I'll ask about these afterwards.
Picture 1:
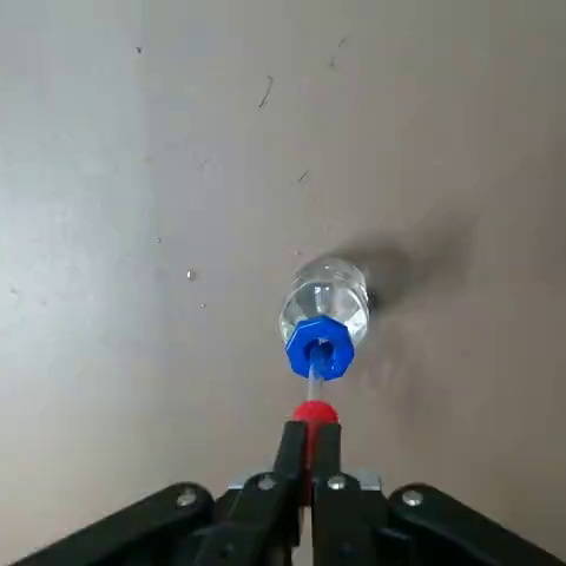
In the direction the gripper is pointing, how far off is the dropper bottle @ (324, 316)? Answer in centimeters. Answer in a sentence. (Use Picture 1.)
Moving straight along its axis, the tool tip reaches the level of the dropper bottle @ (324, 316) after 9.3 centimetres.
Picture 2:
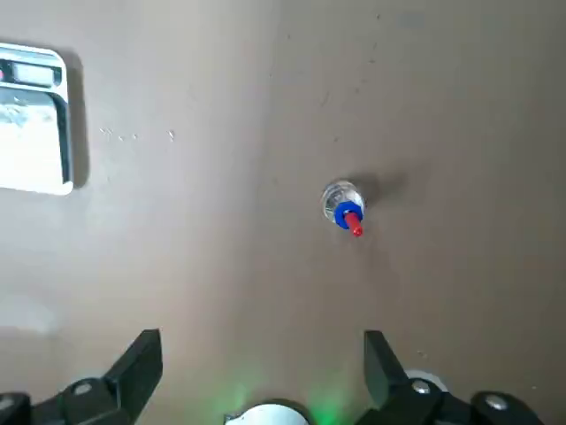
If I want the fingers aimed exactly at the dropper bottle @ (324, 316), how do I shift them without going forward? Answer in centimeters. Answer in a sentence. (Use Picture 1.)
The in-plane displacement between the gripper axis and the dropper bottle @ (324, 316) amounts to 0.0 centimetres to the right and 2.7 centimetres up.
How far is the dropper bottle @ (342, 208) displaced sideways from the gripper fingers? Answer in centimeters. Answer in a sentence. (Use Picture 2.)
Lining my fingers up with the dropper bottle @ (342, 208) takes a sideways move of 8.1 centimetres to the right.
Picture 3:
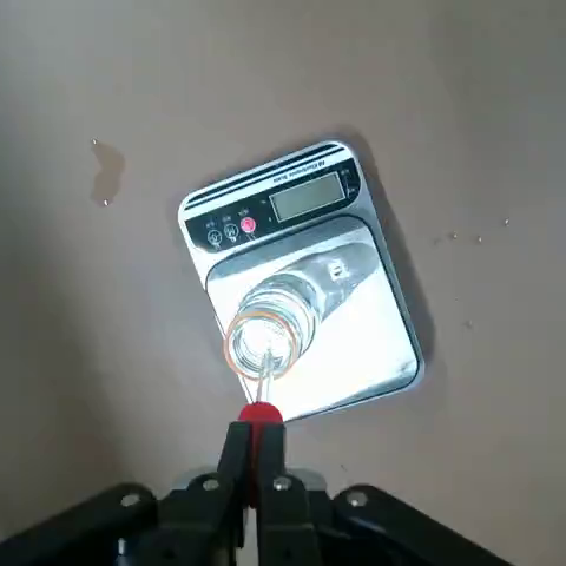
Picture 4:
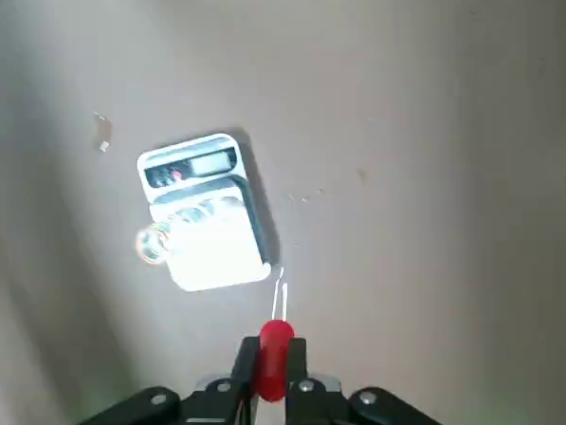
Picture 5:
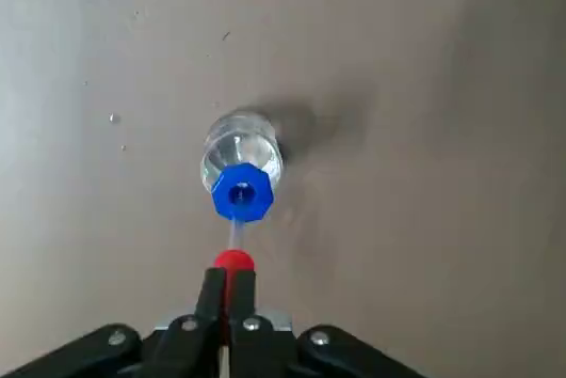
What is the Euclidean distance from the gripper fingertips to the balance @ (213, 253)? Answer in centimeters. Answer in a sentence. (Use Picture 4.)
The balance @ (213, 253) sits 36.9 centimetres from the gripper's fingertips.
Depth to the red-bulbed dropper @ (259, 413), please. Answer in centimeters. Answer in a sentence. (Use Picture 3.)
The red-bulbed dropper @ (259, 413) sits 16.0 centimetres from the camera.
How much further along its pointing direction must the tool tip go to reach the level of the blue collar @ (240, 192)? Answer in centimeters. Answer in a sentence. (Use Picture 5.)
The remaining forward travel before the fingers are even with the blue collar @ (240, 192) is 9.4 centimetres.
